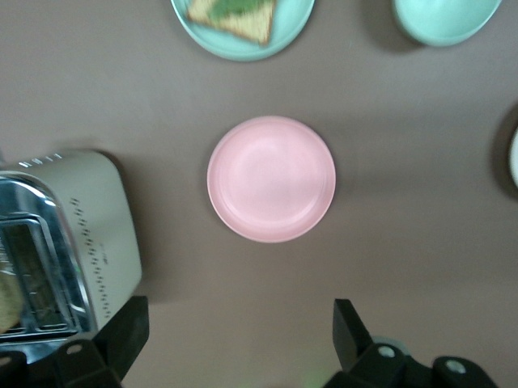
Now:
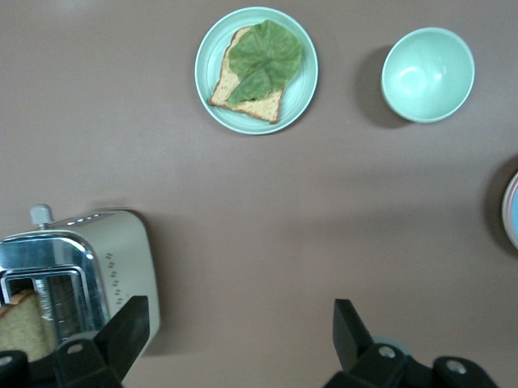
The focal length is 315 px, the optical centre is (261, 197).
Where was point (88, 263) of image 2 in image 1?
[49, 211]
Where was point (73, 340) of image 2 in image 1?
on the gripper
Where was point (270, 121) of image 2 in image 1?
[260, 43]
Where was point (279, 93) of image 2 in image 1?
[271, 4]
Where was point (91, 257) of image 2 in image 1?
[53, 204]
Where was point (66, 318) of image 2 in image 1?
[32, 272]
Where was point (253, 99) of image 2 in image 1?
[240, 12]
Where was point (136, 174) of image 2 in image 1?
[103, 107]
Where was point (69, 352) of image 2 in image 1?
on the gripper
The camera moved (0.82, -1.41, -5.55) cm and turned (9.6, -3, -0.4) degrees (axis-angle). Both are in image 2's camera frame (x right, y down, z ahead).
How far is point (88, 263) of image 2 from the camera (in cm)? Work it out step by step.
In image 1: (49, 211)
Lens distortion: small
With the camera's turn undone = (49, 211) rotated by (-9.6, 3, 0.4) degrees = (68, 262)
Shift in x = 68 − 88 = -20 px
Pixels from centre = 68 − 261 = -193 px
Depth = (focal length × move right − pixels from centre × move ahead) ÷ shift = (315 × 0.82 − (-193) × (-5.55)) ÷ (-20) = (258.3 − 1071.15) ÷ (-20) = -812.85 ÷ (-20) = 40.6 cm
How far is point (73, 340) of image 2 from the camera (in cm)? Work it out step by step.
In image 1: it moves with the camera, so can't triangulate
Depth by eye ≈ 11.0 cm
